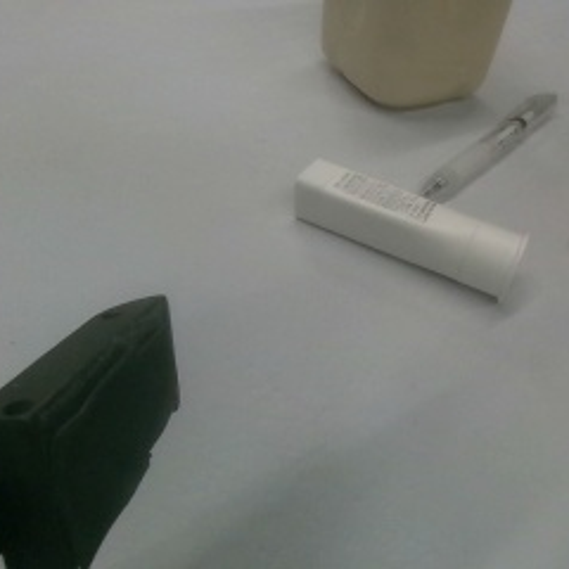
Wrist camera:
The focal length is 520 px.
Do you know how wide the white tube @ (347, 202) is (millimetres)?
24
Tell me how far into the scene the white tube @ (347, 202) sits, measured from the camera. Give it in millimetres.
193
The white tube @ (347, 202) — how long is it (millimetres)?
86
